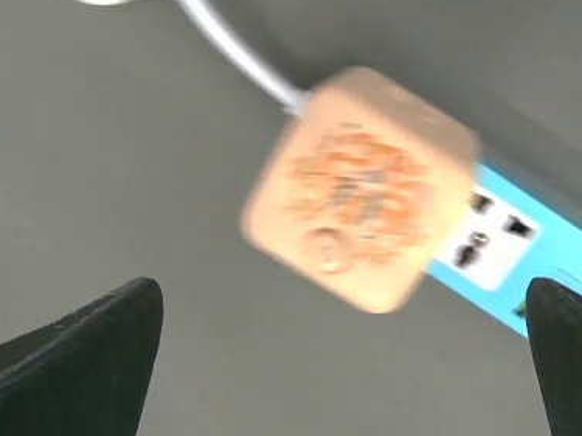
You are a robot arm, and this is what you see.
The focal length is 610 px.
Find how much deeper the spot at (30,283) is than the spot at (494,311) in this image. Answer in a sentence.
Answer: It's 8.1 centimeters farther away.
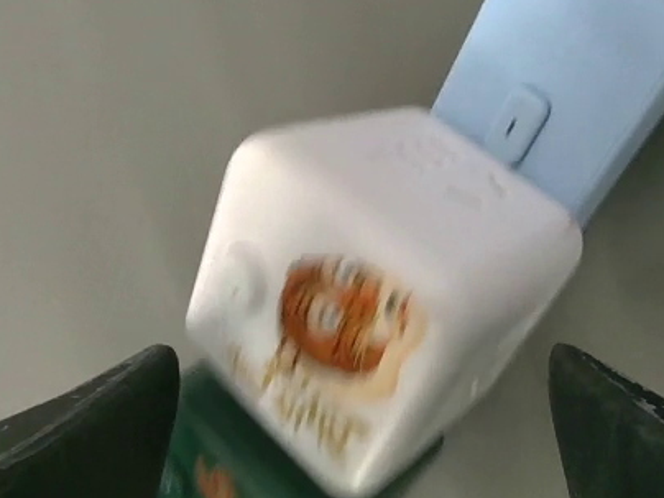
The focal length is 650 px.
Find how much deeper the spot at (27,247) is than the spot at (337,424) in this image. Answer in a sentence.
Answer: It's 28.4 centimeters farther away.
